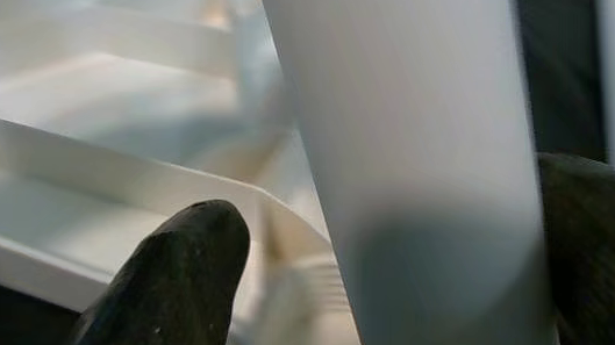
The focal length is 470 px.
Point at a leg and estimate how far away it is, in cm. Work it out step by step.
Pixel: (410, 158)
Edges: (308, 159), (531, 124)
Span in the image = √((531 - 308)² + (159 - 124)²) = 226 px
Physical span ≈ 3.5 cm
Depth = focal length · physical span / span in the image = 470 · 3.5 / 226 = 7.3 cm
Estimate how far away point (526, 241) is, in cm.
7.3
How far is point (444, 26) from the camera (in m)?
0.06
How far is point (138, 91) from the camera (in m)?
0.26
